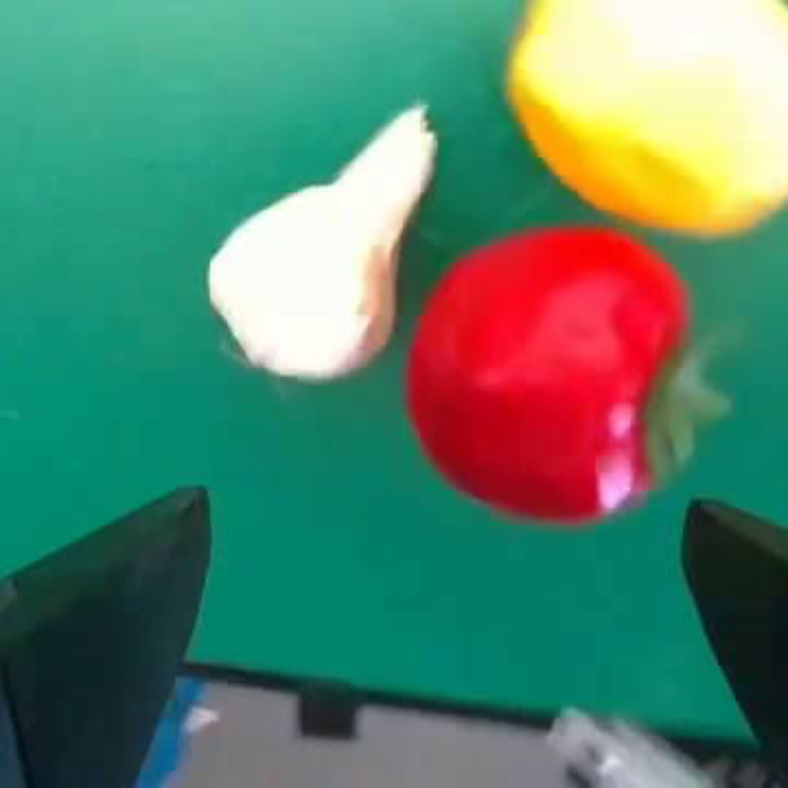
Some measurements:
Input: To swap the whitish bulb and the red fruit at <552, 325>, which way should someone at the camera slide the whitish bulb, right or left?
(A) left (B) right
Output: (B)
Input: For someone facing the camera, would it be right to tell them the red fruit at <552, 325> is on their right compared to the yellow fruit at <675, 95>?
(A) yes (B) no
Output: (A)
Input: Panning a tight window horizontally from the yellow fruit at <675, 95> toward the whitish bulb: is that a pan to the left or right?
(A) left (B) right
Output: (A)
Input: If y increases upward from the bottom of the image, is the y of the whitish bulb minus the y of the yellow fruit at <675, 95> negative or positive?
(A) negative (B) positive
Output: (A)
